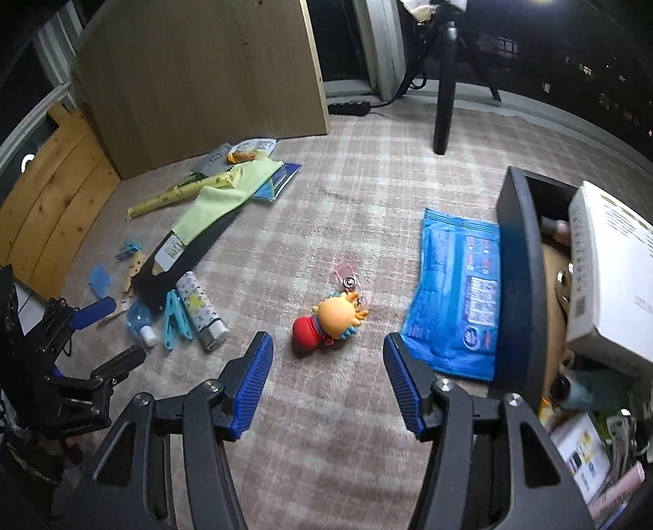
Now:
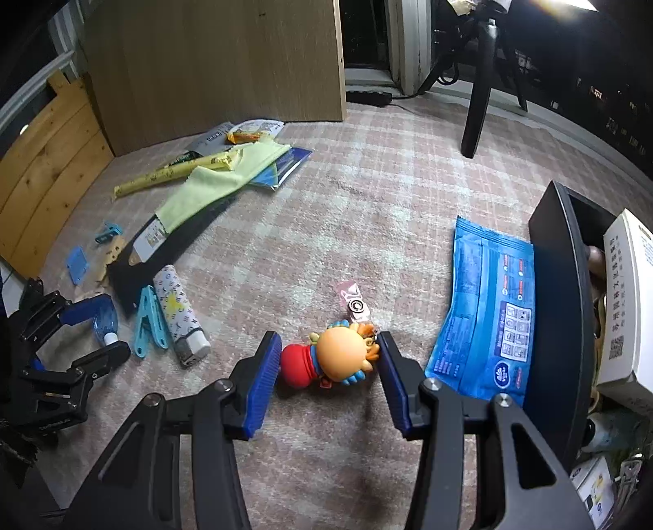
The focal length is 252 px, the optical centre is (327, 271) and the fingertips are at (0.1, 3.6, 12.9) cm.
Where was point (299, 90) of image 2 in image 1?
[285, 110]
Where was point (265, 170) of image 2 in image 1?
[263, 185]
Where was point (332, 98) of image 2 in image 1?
[315, 114]
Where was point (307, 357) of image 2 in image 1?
[312, 324]
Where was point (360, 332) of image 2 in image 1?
[348, 299]
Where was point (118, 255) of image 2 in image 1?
[141, 268]
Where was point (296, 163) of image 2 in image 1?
[289, 176]
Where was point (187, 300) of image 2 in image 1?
[207, 298]
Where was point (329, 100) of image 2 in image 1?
[313, 116]
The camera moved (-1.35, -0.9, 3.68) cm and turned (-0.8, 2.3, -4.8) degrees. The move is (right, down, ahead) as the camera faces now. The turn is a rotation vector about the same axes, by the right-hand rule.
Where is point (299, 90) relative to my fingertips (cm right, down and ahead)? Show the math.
In image 1: (285, 110)
Lens distortion: too large to triangulate
Depth ≈ 22.9 cm
Right of the camera ≈ -3.1 cm
Down from the camera ≈ -20.4 cm
Offset = (right, down, depth) - fingertips = (-3.1, -20.4, 22.9) - (0.1, 3.6, 12.9) = (-3.2, -24.0, 10.0) cm
Between the fingers? no
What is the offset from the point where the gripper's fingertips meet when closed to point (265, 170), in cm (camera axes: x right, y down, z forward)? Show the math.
In image 1: (263, 185)
Lens distortion: small
With the camera's turn undone = (263, 185) rotated by (0.8, -2.3, 4.8) degrees = (259, 175)
Shift in x = 259 - 265 = -6 px, too small to triangulate
Depth ≈ 20.5 cm
Right of the camera ≈ -5.4 cm
Down from the camera ≈ -8.9 cm
Offset = (right, down, depth) - fingertips = (-5.4, -8.9, 20.5) - (0.1, 3.6, 12.9) = (-5.5, -12.5, 7.6) cm
Between the fingers? no
